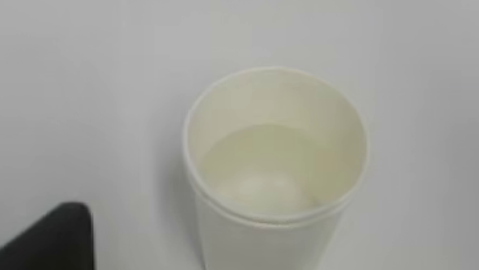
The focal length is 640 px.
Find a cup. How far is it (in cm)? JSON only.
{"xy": [273, 139], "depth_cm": 28.3}
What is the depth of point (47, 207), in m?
0.294
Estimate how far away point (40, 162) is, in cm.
31.2
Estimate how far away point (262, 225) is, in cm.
22.1
